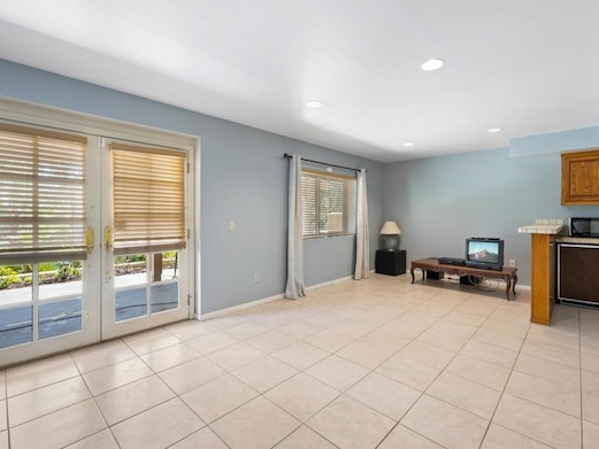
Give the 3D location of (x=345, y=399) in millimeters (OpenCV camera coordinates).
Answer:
(325, 1222, 2123)

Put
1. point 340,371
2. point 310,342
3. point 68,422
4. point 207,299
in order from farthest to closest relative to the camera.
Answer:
point 207,299, point 310,342, point 340,371, point 68,422

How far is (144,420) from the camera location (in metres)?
1.94

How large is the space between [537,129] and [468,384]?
3.71 meters

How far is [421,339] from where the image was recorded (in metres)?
3.08

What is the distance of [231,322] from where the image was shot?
11.9 ft

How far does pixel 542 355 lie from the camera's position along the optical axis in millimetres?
2704

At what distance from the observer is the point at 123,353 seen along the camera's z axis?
288 centimetres

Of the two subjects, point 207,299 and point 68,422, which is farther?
point 207,299

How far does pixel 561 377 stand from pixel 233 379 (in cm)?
258

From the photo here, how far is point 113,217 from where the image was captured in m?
3.11

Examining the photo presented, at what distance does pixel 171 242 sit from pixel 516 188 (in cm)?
548

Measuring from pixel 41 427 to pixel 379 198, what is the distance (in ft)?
20.4

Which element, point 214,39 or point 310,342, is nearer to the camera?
point 214,39

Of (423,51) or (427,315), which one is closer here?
(423,51)

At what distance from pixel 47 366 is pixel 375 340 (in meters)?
2.94

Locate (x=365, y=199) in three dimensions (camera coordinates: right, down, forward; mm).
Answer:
(1315, -508, 5950)

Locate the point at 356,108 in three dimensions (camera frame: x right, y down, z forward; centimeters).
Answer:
(66, -133, 339)

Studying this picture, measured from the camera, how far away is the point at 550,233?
3.42m

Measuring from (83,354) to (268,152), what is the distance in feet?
10.3

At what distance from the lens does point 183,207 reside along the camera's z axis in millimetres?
3641

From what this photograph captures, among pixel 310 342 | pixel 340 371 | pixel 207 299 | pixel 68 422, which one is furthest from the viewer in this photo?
pixel 207 299

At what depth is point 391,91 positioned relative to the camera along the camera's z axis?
9.49 ft
